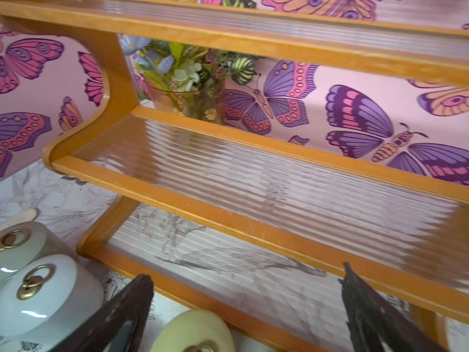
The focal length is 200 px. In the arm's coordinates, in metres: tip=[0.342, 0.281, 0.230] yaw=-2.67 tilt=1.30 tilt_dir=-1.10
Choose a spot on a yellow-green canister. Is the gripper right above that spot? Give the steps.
Yellow-green canister: at (194, 332)
Going straight down, the gripper lands at: (244, 325)
Gap right in the image ≈ -0.047 m
Gap up in the image ≈ 0.006 m, ignoring height (the point only appears below the landing spot because of the viewpoint)
Image right, in the arm's axes = (cos(yaw), sin(yaw)) = (cos(-2.67), sin(-2.67)) = (-0.891, -0.454)
Image up, in the arm's axes = (-sin(yaw), cos(yaw)) = (0.454, -0.891)
Move = gap right × image right + gap up × image up = -0.047 × (-0.891, -0.454) + 0.006 × (0.454, -0.891) = (0.045, 0.016) m
New position = tip + move = (0.342, 0.281) + (0.045, 0.016) = (0.387, 0.297) m
Distance to move = √(0.045² + 0.016²) = 0.048 m
Lined up (within 0.02 m)? 0.048 ≥ 0.02, so no
